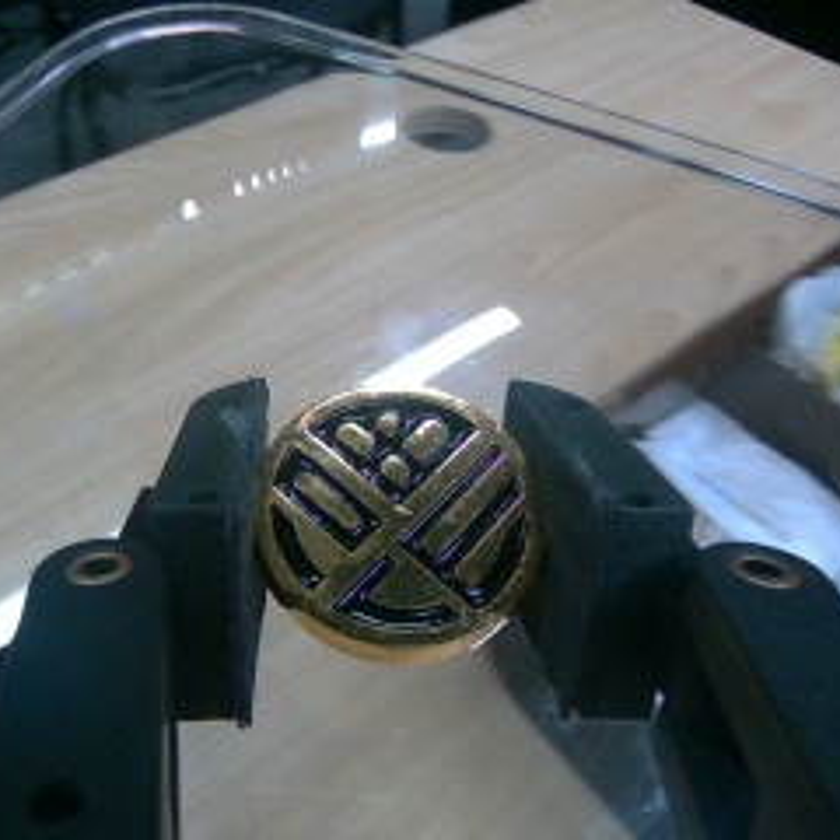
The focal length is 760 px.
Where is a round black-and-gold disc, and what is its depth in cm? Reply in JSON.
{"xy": [400, 547], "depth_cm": 8.8}
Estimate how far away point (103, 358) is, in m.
0.32
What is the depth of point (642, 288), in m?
0.34
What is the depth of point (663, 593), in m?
0.08
